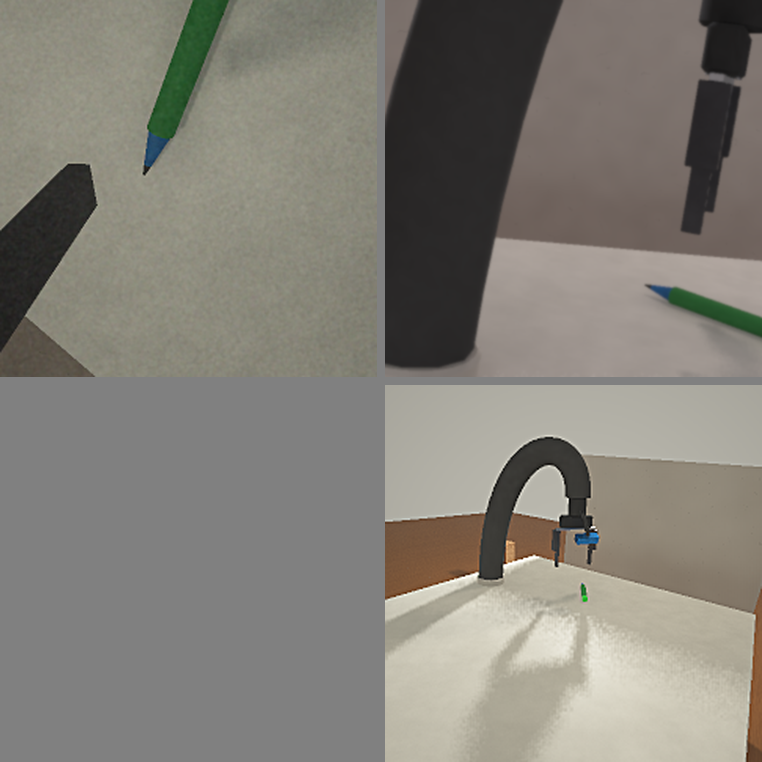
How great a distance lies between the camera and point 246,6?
14.9 centimetres

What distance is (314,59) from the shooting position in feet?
0.52

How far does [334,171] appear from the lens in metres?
0.19

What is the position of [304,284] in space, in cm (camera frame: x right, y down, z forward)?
(8.6, 6.7, 24.2)

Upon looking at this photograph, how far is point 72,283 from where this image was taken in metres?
0.27

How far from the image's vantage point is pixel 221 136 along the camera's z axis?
0.622 ft

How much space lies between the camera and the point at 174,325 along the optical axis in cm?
28.1

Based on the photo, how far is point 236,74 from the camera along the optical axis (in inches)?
6.64

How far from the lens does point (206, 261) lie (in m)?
0.24

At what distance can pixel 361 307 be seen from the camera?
0.25 meters
